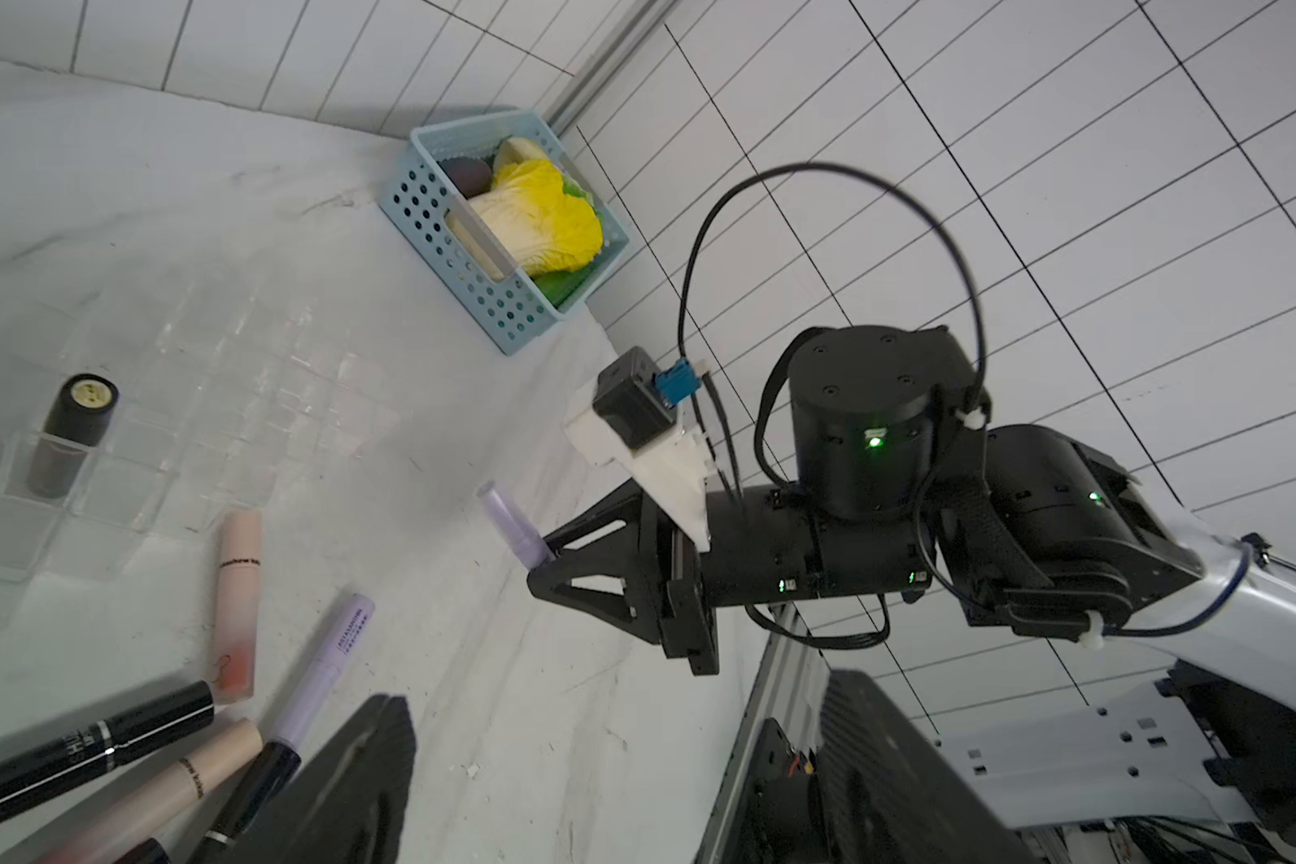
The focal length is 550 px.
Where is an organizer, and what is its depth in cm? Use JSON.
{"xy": [225, 365], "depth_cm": 35.3}
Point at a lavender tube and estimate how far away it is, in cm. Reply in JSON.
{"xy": [512, 525], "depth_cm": 30.7}
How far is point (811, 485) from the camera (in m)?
0.236
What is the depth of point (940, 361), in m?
0.208
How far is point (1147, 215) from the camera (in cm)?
52.9
